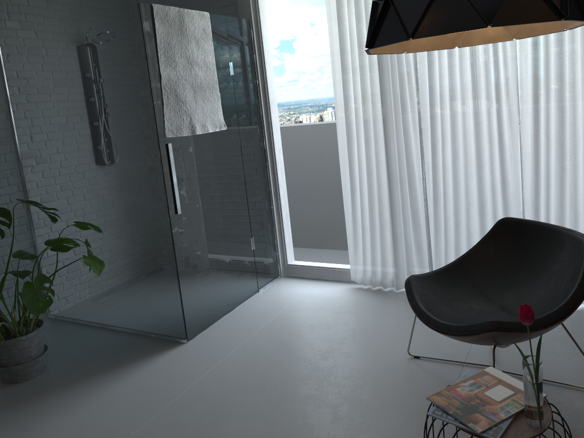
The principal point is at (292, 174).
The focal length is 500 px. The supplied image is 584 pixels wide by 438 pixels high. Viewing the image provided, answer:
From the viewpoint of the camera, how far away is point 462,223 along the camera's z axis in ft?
11.1

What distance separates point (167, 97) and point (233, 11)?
1335 millimetres

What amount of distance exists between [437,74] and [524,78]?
527mm

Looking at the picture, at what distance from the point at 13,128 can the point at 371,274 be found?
2850 mm

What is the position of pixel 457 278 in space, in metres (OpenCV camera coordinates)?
(0.91, 0.57, 2.76)

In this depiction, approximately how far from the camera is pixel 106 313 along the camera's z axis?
3555 millimetres

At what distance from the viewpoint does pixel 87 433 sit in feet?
7.83

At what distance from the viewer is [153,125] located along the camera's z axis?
3020 mm

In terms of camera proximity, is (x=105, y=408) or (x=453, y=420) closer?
(x=453, y=420)

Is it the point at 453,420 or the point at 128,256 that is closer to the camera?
the point at 453,420

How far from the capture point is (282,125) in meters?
4.04

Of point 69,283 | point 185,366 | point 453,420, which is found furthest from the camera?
point 69,283

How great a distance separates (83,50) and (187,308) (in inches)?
69.5

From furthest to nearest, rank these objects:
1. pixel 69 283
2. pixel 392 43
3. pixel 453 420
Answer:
pixel 69 283 → pixel 453 420 → pixel 392 43

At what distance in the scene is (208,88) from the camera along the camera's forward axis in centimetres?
343

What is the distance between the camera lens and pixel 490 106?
124 inches

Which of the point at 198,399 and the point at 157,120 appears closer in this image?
the point at 198,399

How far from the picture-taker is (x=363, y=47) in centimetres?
347

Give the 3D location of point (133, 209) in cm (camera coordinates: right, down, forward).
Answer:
(-102, 22, 323)

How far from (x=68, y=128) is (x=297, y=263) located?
2036mm

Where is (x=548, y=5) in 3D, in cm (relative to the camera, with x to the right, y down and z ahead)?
(59, -39, 116)

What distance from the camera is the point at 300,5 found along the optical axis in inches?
149

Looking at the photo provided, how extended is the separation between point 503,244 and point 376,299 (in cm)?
110
